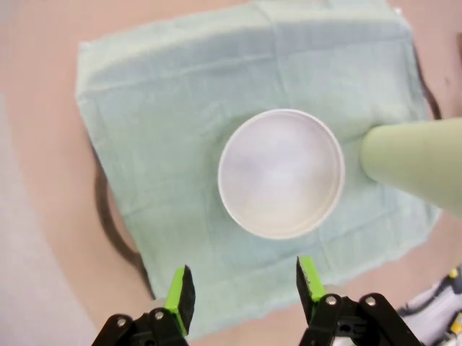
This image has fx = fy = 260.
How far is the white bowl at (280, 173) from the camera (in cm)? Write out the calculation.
True size ≈ 12.9 cm
Edge pixels: (281, 109), (281, 238)
Apparent size = 238 - 109 = 129 px
Depth = focal length * true size / apparent size = 260 * 12.9 / 129 = 26.0 cm
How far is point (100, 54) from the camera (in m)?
0.213
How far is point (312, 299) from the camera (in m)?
0.103
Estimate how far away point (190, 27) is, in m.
0.222
